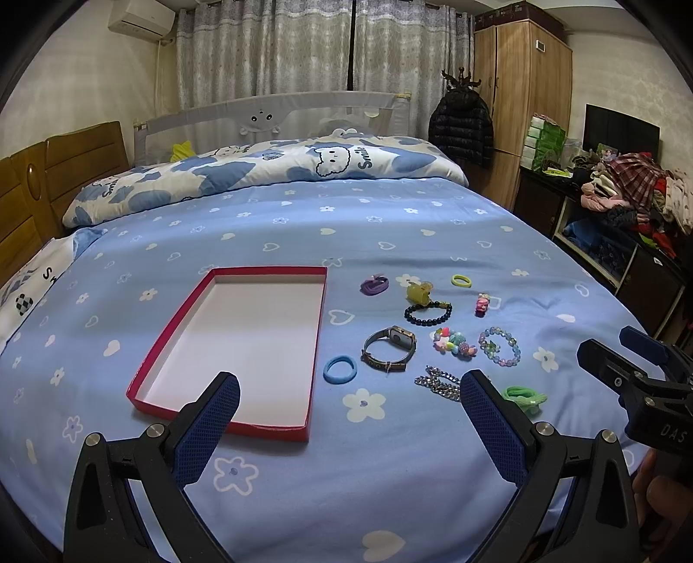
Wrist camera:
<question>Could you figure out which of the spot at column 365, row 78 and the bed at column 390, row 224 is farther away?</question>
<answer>The spot at column 365, row 78</answer>
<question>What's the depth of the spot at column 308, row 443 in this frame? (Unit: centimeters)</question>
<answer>Roughly 21.6 centimeters</answer>
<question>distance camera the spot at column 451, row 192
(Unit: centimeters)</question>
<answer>Roughly 92.1 centimeters</answer>
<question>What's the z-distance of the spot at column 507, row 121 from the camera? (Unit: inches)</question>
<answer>Roughly 60.2 inches</answer>
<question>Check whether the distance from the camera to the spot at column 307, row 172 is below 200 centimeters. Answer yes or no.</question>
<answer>Yes</answer>
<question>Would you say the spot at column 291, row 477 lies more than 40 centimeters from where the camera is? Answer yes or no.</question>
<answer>No</answer>
